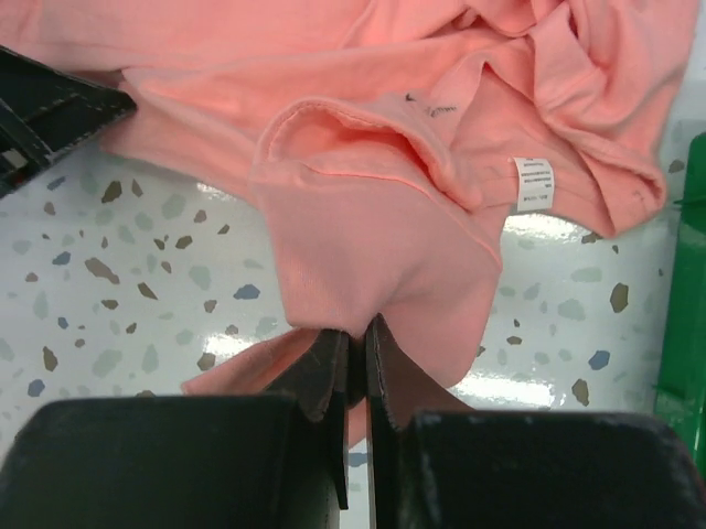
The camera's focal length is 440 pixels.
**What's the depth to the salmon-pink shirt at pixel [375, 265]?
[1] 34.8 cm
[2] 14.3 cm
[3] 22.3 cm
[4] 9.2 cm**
[2] 14.3 cm

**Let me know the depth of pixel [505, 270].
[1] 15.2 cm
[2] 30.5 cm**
[2] 30.5 cm

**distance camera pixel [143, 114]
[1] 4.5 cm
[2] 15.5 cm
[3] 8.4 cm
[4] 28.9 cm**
[4] 28.9 cm

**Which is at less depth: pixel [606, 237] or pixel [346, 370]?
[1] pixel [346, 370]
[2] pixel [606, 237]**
[1] pixel [346, 370]

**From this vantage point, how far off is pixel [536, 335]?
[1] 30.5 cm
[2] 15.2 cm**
[1] 30.5 cm

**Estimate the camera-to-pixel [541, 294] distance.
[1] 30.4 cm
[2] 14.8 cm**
[1] 30.4 cm

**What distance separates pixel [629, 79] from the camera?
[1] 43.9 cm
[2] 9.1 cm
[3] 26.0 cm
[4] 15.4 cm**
[3] 26.0 cm

